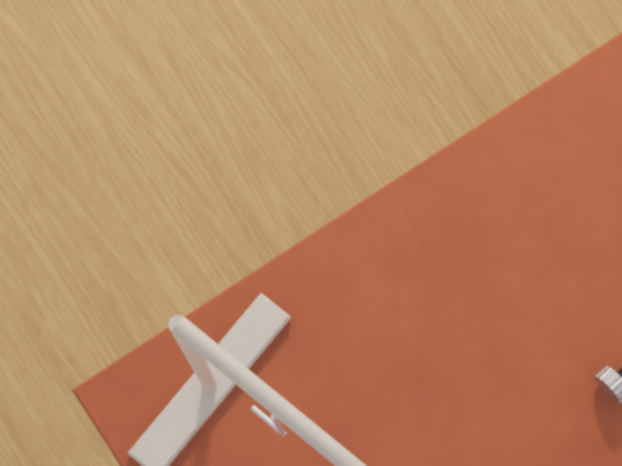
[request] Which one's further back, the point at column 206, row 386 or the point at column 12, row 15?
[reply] Of the point at column 206, row 386 and the point at column 12, row 15, the one with the larger depth is the point at column 12, row 15.
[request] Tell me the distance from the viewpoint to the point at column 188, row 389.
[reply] The picture puts the point at column 188, row 389 at a depth of 1.24 m.
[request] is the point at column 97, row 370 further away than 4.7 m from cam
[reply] No.
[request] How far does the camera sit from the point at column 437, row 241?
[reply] Measured from the camera, the point at column 437, row 241 is 1.28 m away.
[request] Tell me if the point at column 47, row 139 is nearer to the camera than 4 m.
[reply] Yes.
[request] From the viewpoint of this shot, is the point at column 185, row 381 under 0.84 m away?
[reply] No.
